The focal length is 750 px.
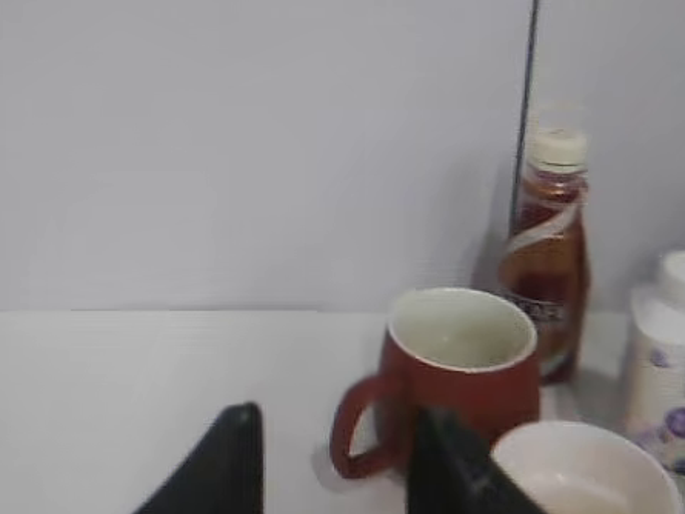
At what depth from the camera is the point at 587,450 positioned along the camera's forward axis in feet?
1.11

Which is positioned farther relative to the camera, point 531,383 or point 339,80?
point 339,80

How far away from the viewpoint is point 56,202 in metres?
0.56

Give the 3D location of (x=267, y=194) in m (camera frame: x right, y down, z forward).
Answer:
(-0.055, -0.046, 0.552)

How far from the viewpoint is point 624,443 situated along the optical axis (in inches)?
12.97

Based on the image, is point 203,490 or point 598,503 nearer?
point 203,490

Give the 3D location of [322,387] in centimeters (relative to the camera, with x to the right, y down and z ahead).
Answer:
(-1.3, 8.5, 49.6)

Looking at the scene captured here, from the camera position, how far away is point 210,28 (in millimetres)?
499

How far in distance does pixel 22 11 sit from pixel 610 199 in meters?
0.42

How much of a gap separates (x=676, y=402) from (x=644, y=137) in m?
0.22

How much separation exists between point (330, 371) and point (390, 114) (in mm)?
181

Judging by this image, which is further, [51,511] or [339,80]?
[339,80]

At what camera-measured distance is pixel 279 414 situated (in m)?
0.47

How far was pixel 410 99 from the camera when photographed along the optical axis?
520mm

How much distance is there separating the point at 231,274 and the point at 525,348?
259mm

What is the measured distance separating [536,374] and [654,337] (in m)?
0.06

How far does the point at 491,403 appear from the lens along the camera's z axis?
0.38 meters

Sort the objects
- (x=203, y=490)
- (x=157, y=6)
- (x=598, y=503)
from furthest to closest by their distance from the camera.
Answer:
(x=157, y=6)
(x=598, y=503)
(x=203, y=490)

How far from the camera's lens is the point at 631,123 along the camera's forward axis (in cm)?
53.1

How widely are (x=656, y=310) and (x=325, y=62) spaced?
259 mm

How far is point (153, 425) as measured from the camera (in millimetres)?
462

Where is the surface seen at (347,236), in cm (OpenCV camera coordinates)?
(0.3, -1.6, 56.7)

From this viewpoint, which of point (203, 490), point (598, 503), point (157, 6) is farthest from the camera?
point (157, 6)
